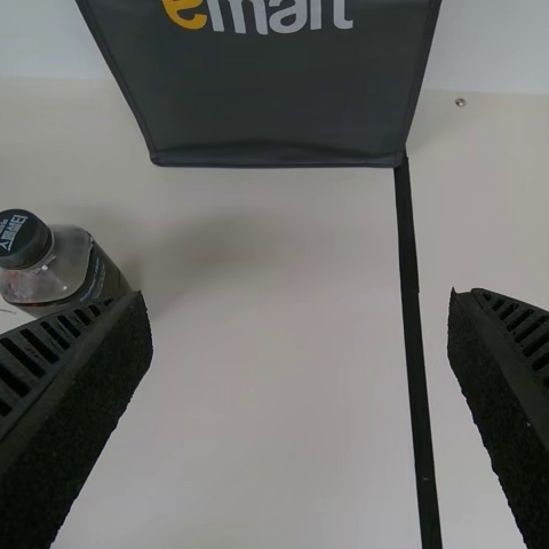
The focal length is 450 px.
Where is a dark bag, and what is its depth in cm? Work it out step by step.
Location: (230, 82)
Opposite edges: (118, 83), (420, 83)
Size in the image = 420 - 118 = 302 px
Physical size: about 28.9 cm
Depth = focal length * physical size / size in the image = 450 * 28.9 / 302 = 43.1 cm
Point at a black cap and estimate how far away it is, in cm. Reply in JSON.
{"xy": [14, 239], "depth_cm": 29.7}
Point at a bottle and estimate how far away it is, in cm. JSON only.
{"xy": [54, 268], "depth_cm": 32.3}
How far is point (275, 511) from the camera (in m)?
0.379
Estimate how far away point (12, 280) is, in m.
0.316
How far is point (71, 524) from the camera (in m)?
0.367
